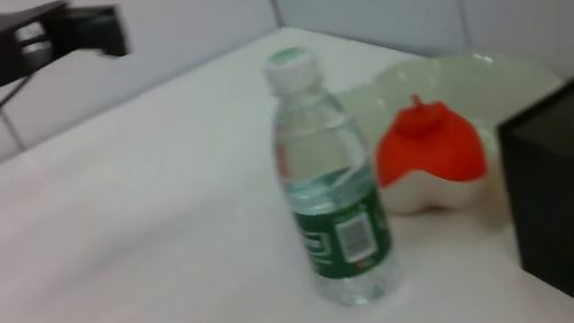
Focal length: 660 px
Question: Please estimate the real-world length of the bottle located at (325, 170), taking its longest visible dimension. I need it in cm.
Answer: 17.9 cm.

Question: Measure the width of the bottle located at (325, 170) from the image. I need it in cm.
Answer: 5.6 cm.

